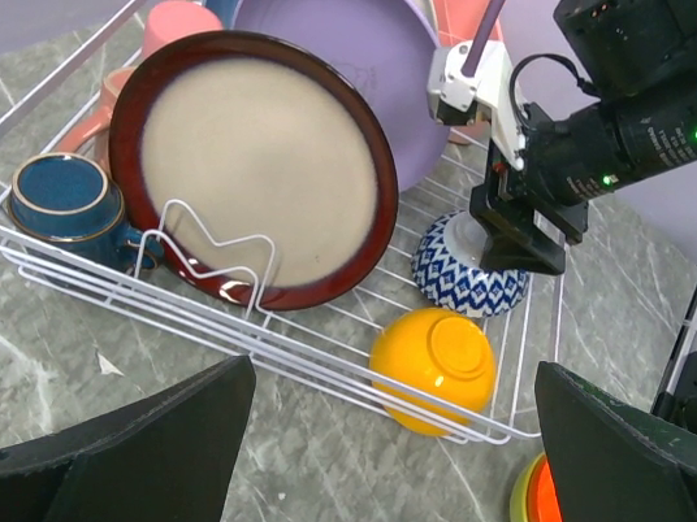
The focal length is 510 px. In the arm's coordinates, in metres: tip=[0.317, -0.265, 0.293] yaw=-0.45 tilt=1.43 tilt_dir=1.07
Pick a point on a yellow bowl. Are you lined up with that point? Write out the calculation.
Yellow bowl: at (433, 351)
Going straight down, the gripper lands at: (269, 513)
Offset right in the image: about 0.096 m
Offset up in the image: about 0.114 m
Image right, in the arm's axes = (cos(yaw), sin(yaw)) = (cos(-0.45), sin(-0.45)) = (0.900, -0.435)
Image up, in the arm's axes = (-sin(yaw), cos(yaw)) = (0.435, 0.900)
Move = offset right * image right + offset up * image up = 0.096 * (0.900, -0.435) + 0.114 * (0.435, 0.900) = (0.136, 0.061) m
New position = tip + move = (0.317, -0.265) + (0.136, 0.061) = (0.453, -0.204) m
Length of the move = sqrt(0.136^2 + 0.061^2) = 0.149 m
Lined up (within 0.02 m)? 0.149 >= 0.02, so no
